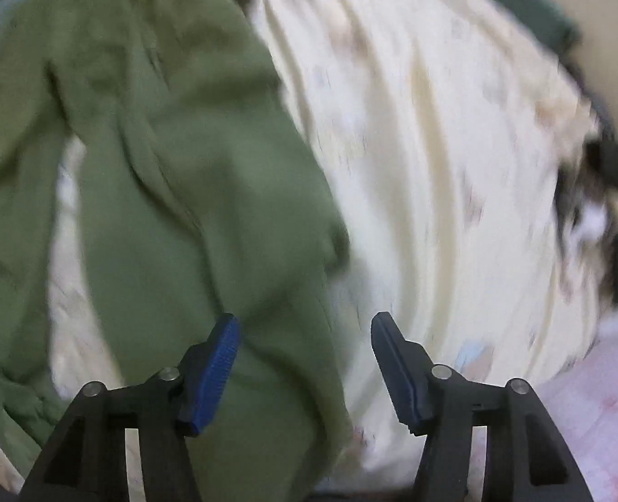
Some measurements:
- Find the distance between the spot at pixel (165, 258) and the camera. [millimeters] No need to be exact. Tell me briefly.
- 193 mm from the camera.
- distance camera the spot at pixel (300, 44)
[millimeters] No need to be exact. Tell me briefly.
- 267 mm or so.
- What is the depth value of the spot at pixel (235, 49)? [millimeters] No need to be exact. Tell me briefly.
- Somewhere near 224 mm.
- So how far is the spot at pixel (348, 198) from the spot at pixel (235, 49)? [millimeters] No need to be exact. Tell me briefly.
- The distance is about 194 mm.
